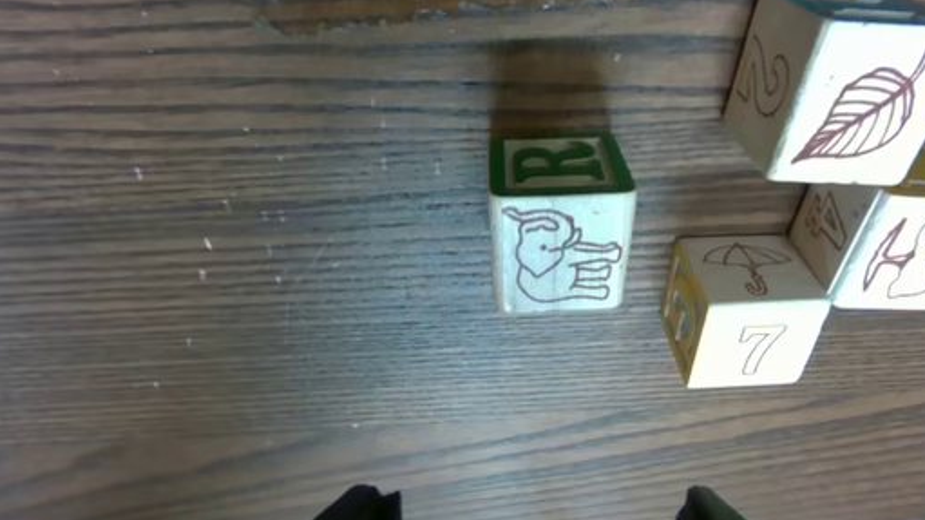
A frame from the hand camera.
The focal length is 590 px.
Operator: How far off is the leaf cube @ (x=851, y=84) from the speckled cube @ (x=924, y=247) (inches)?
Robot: 1.9 in
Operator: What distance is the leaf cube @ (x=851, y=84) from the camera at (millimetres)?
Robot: 104 mm
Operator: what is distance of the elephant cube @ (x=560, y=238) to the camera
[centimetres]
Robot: 12.2 cm
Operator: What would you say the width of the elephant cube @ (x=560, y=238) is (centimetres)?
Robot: 2.9 cm
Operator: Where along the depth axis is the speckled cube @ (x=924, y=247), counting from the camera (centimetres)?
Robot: 12.9 cm
